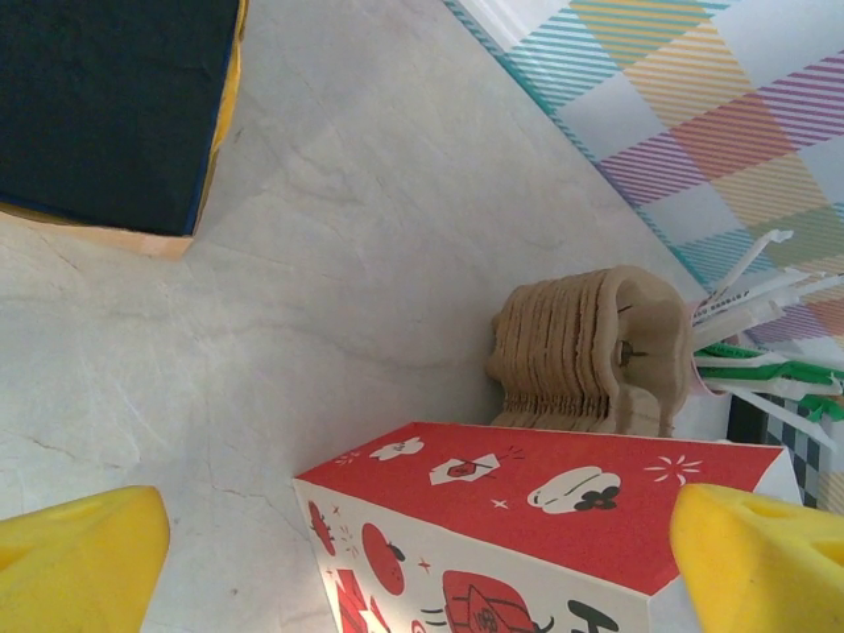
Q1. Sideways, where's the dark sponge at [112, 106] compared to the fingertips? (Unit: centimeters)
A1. left by 17.0

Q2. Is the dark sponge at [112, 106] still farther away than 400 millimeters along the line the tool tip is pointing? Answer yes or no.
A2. No

